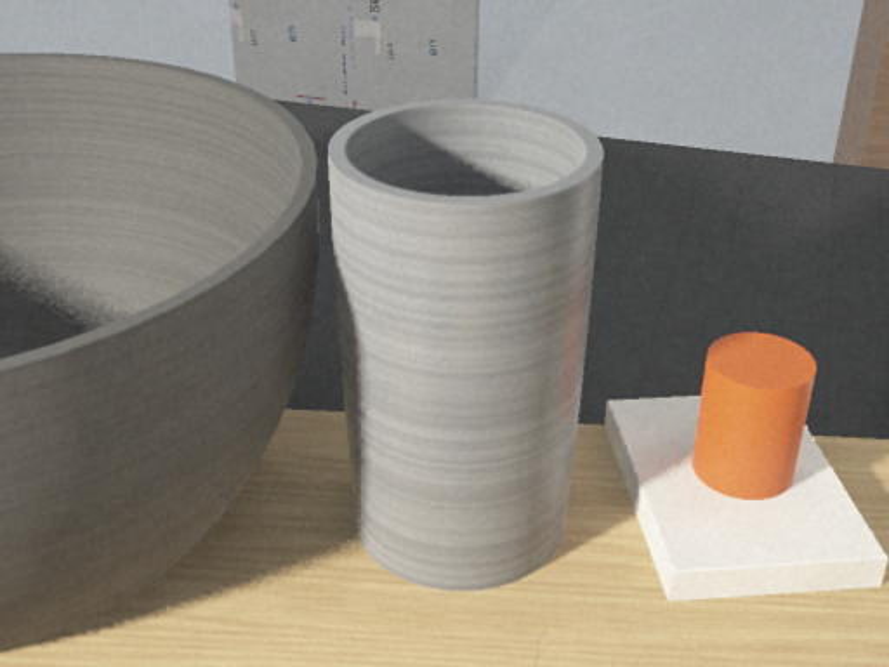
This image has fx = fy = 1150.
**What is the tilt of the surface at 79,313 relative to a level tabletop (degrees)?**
55

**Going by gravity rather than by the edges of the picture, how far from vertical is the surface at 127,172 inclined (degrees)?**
9

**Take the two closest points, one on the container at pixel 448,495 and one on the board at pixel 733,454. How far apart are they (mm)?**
21

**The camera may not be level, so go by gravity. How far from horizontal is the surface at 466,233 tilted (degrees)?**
90

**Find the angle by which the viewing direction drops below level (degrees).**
31

